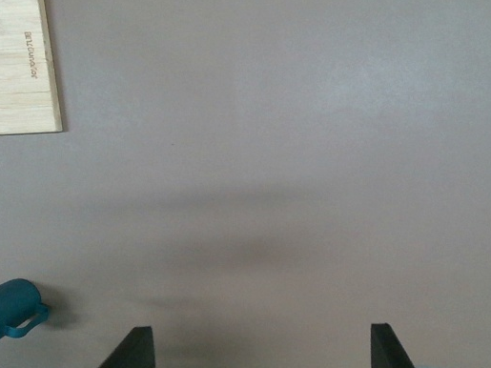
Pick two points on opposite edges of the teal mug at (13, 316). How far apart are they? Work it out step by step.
Actual span ~ 9.5 cm
Endpoints: (5, 283), (19, 337)
Span in pixels = sqrt((19 - 5)**2 + (337 - 283)**2) = 56 px
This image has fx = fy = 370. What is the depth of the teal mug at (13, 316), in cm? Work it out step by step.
Distance = focal length * actual span / span in pixels = 370 * 9.5 / 56 = 62.8 cm
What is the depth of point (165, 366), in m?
0.677
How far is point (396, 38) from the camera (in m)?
0.554
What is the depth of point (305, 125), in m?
0.586
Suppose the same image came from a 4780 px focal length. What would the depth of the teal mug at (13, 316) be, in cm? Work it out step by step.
Distance = focal length * actual span / span in pixels = 4780 * 9.5 / 56 = 810.9 cm
